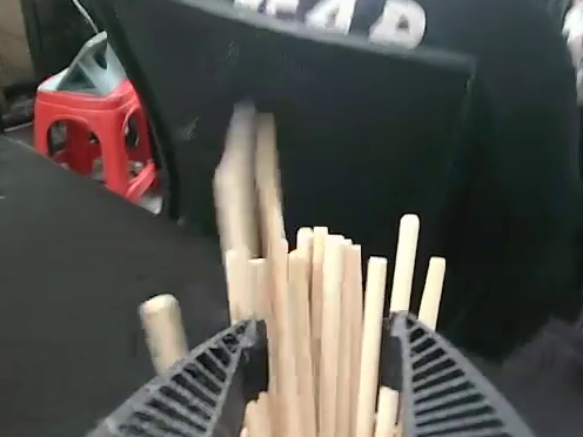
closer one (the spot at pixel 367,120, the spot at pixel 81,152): the spot at pixel 367,120
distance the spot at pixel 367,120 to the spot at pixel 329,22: 15.5 cm
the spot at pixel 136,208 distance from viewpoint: 57.0 cm
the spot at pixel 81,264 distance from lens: 49.4 cm
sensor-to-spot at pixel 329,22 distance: 58.2 cm
